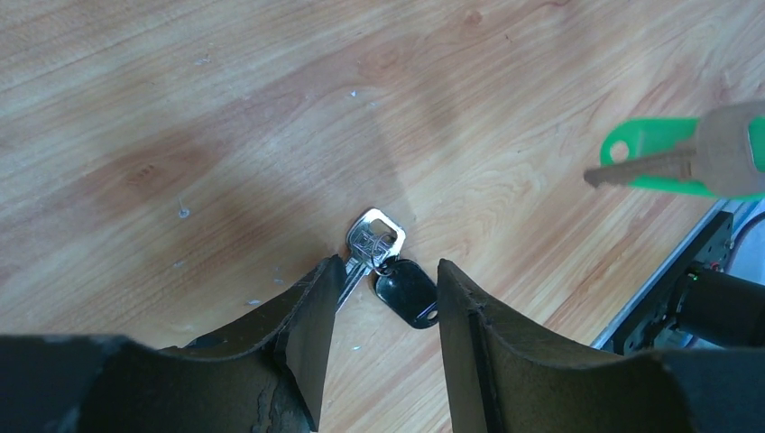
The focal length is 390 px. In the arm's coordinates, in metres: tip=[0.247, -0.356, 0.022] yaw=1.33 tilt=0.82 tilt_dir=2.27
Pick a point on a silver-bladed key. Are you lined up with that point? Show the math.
Silver-bladed key: at (373, 242)
Going straight down, the gripper lands at: (371, 257)
Error right in the image ≈ 0.002 m
Error up in the image ≈ 0.006 m
Image right, in the arm's axes = (cos(yaw), sin(yaw)) = (cos(1.33), sin(1.33)) = (0.238, 0.971)
Image up, in the arm's axes = (-sin(yaw), cos(yaw)) = (-0.971, 0.238)
Move = error right · image right + error up · image up = 0.002 · (0.238, 0.971) + 0.006 · (-0.971, 0.238) = (-0.005, 0.003) m
New position = tip + move = (0.247, -0.356) + (-0.005, 0.003) = (0.242, -0.353) m
Distance to move = √((-0.005)² + 0.003²) = 0.006 m
Lined up (within 0.02 m)? 0.006 < 0.02, so yes
